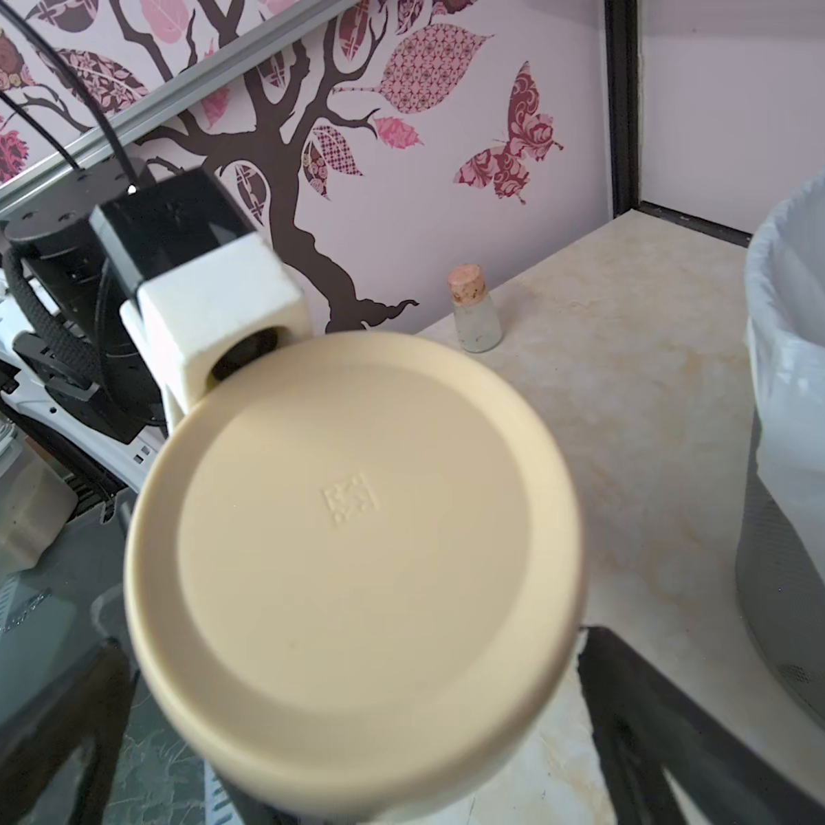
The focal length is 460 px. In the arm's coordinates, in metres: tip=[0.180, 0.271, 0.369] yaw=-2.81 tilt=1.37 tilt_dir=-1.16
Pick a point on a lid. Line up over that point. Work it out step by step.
Lid: at (355, 559)
Spot straight below the gripper: (357, 660)
Gap right in the picture ≈ 0.011 m
Gap up in the picture ≈ -0.001 m
Picture right, in the arm's axes = (cos(yaw), sin(yaw)) = (cos(-2.81), sin(-2.81)) = (-0.946, -0.326)
Picture up, in the arm's axes = (-sin(yaw), cos(yaw)) = (0.326, -0.946)
Move = gap right · picture right + gap up · picture up = 0.011 · (-0.946, -0.326) + (-0.001) · (0.326, -0.946) = (-0.011, -0.003) m
Goal = tip + move = (0.180, 0.271) + (-0.011, -0.003) = (0.169, 0.268) m
Length of the move = √((-0.011)² + (-0.003)²) = 0.011 m
Lined up to begin with (within 0.02 m)? 0.011 < 0.02, so yes
